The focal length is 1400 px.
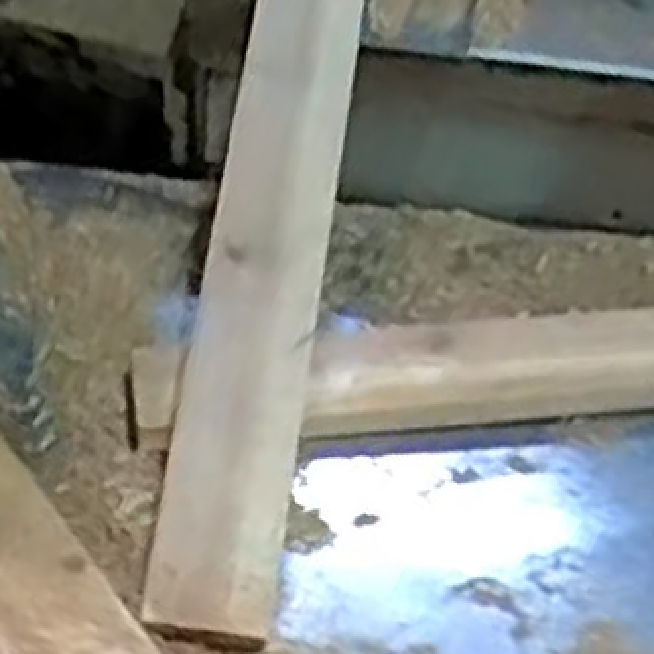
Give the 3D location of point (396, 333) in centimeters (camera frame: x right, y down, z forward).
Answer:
(3.9, 0.4, 79.9)

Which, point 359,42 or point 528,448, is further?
point 359,42

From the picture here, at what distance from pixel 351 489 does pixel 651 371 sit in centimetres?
19.1

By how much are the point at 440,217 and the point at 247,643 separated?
0.361m

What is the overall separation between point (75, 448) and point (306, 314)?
0.461 ft

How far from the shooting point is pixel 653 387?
786 mm

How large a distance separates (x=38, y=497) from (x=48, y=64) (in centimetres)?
39.5

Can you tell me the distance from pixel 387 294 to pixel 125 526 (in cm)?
23.8

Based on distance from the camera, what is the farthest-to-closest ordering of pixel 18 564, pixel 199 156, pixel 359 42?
1. pixel 199 156
2. pixel 359 42
3. pixel 18 564

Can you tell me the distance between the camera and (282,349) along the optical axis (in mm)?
728

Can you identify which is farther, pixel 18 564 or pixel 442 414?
pixel 442 414

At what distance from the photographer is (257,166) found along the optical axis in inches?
30.16

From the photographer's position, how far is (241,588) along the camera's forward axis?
2.084ft

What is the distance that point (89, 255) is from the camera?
33.76 inches

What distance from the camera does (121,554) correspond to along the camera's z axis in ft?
2.210

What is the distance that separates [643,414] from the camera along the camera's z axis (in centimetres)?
78.2

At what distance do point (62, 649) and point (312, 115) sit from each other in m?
0.352

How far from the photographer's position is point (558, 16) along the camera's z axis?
35.02 inches

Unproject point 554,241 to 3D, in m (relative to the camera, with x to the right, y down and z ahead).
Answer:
(0.143, -0.053, 0.903)

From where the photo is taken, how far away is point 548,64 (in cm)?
85.4

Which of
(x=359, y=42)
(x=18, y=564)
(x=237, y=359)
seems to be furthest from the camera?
(x=359, y=42)

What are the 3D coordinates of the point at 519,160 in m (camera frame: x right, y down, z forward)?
(0.117, -0.101, 0.886)

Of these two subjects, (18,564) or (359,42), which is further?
(359,42)
